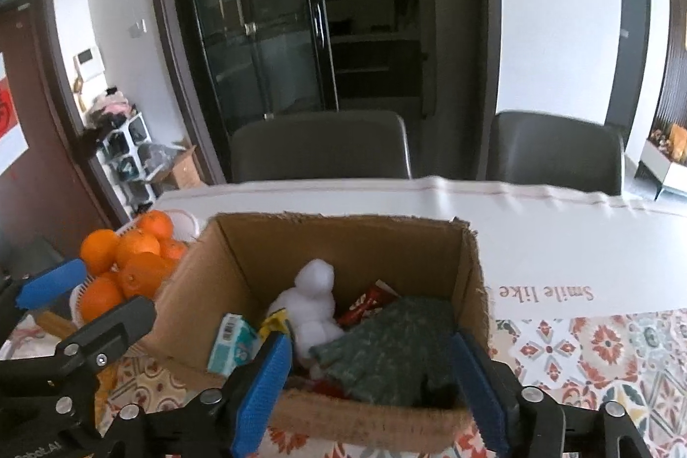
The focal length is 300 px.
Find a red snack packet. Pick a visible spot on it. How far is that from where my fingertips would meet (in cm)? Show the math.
Where the fingertips would meet: at (372, 339), depth ≈ 12.9 cm
Red snack packet: at (380, 293), depth ≈ 28.2 cm
Forward = object depth - fingertip depth = 28.2 - 12.9 = 15.3 cm
Right of the fingertips ≈ 0.9 cm
Down from the fingertips ≈ -0.1 cm
Distance = √(forward² + right² + down²) = √(15.3² + 0.9² + (-0.1)²) = 15.3 cm
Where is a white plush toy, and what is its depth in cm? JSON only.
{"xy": [309, 302], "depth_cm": 27.0}
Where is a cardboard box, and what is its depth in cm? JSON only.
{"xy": [243, 260], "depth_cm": 29.8}
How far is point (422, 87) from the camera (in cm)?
134.6
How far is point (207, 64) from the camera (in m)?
1.174
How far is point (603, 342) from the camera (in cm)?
28.4
